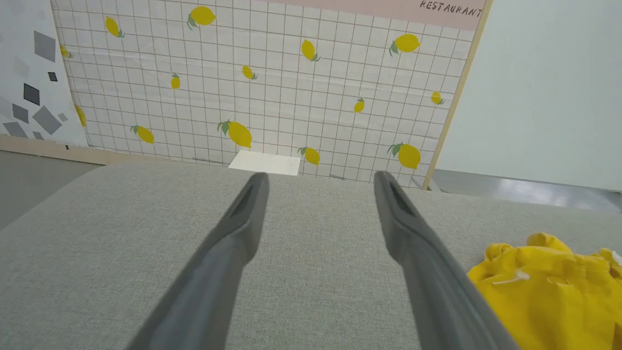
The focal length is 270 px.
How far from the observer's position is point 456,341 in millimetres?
55

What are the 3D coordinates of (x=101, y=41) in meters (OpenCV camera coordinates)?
(-0.629, -0.402, 0.766)

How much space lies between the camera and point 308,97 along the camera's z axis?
833mm

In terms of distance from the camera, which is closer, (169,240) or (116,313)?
(116,313)

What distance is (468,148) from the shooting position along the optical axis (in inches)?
42.78

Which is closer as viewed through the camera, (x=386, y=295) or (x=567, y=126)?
(x=386, y=295)

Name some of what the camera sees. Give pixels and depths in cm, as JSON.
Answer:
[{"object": "garment", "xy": [565, 298], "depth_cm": 18.7}]

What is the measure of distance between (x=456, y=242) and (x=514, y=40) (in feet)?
3.06

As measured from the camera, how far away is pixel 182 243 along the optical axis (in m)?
0.28

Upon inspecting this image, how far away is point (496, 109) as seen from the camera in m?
1.00

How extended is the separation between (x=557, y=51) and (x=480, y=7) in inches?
17.86

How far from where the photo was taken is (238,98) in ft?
2.76

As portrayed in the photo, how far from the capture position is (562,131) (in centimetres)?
103.3

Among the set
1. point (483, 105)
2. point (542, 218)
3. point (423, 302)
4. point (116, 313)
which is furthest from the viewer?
point (483, 105)

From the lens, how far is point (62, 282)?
229mm

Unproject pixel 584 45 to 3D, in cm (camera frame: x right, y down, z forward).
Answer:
(95.8, -45.1, 87.4)

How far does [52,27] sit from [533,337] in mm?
1218

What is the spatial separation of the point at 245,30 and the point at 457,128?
2.790 feet
